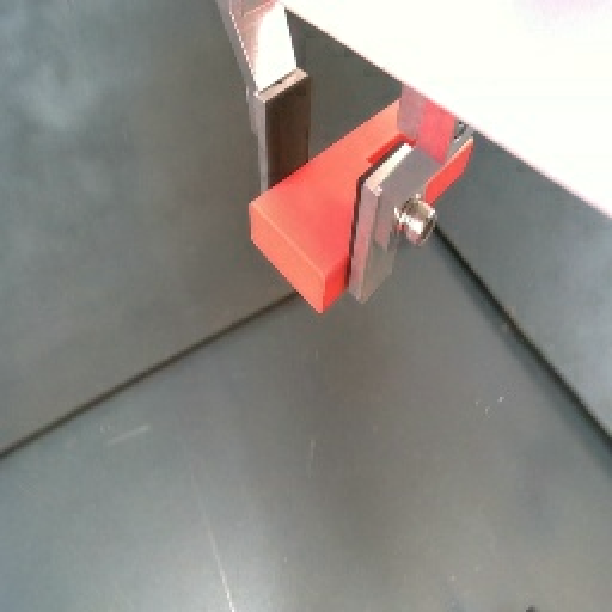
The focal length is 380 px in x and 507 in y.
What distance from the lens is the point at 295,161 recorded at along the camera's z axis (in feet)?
0.497

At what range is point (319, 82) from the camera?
0.941 ft

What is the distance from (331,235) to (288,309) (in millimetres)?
168

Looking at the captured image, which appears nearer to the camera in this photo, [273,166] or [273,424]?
[273,166]

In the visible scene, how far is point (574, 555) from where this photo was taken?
0.222 meters

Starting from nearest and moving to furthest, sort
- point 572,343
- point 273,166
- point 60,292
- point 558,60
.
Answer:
1. point 558,60
2. point 273,166
3. point 60,292
4. point 572,343

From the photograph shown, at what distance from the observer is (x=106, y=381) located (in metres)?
0.258

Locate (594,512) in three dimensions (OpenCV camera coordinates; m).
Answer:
(0.186, 0.097, 0.234)

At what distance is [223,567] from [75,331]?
0.491 feet

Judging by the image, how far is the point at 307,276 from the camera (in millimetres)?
133

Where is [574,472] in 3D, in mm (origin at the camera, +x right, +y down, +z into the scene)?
(183, 81, 245)

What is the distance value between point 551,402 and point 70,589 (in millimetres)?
325

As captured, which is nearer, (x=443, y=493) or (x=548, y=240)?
(x=443, y=493)

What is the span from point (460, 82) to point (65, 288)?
252mm

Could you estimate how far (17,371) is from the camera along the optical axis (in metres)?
0.238

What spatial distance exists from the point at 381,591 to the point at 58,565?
0.188m

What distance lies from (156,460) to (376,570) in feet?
0.485

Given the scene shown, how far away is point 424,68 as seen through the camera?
76 millimetres

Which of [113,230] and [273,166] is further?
[113,230]

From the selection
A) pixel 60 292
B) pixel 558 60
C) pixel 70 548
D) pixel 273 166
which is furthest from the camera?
pixel 60 292

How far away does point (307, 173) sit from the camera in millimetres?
153

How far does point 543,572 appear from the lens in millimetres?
218

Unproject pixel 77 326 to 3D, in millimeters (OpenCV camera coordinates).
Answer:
(-147, 9, 247)
